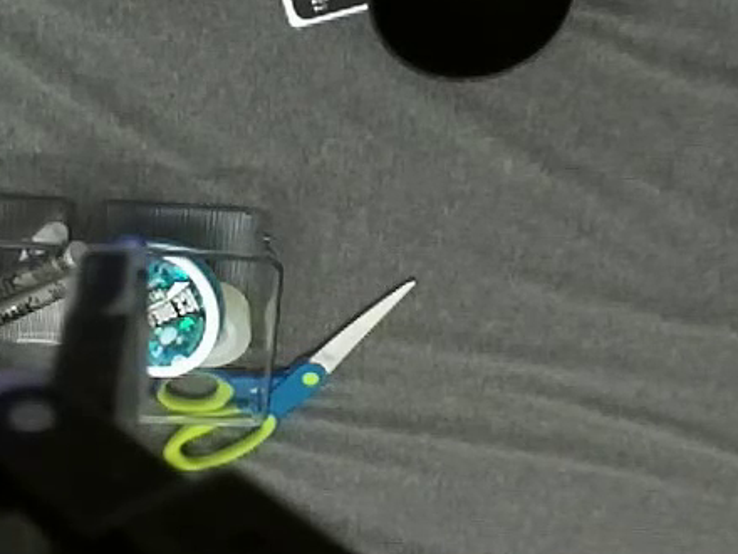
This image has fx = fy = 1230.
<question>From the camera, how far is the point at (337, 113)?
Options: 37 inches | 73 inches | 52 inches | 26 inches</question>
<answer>26 inches</answer>
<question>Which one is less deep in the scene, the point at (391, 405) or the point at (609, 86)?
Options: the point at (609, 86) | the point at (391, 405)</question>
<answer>the point at (609, 86)</answer>
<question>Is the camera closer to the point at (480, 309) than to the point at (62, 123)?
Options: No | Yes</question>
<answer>No</answer>
